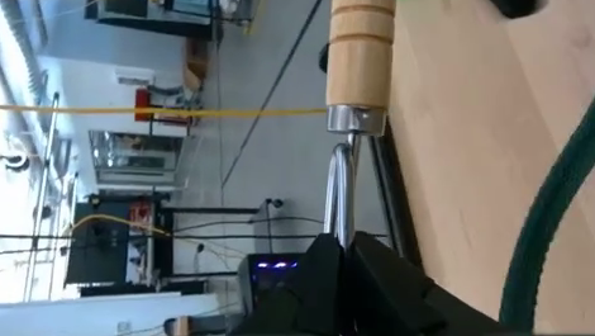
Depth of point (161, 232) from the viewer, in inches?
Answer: 109 in
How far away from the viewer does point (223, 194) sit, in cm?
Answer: 503 cm
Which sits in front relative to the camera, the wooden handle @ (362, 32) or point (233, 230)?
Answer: the wooden handle @ (362, 32)
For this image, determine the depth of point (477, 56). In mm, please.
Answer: 329 mm
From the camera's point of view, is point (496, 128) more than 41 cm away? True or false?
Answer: false
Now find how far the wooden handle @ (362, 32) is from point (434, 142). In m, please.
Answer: 0.29 m
